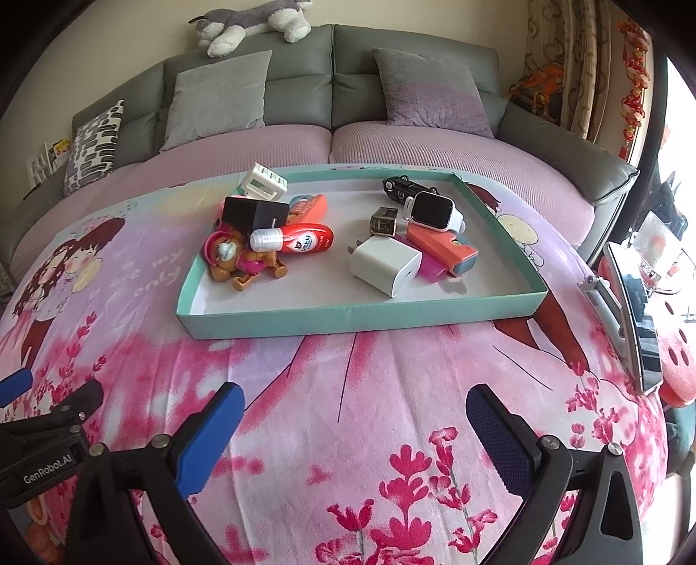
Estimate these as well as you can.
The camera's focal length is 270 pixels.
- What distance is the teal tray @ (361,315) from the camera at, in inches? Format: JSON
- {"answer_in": 6.9}
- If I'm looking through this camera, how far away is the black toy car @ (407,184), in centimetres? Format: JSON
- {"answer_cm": 29.2}
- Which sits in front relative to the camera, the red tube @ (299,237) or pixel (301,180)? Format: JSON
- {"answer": "red tube @ (299,237)"}
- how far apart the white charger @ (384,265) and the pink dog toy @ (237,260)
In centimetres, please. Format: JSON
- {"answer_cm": 12.2}
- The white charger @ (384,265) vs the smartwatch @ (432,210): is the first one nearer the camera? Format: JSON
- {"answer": true}
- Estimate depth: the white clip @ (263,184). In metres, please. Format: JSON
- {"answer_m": 0.279}
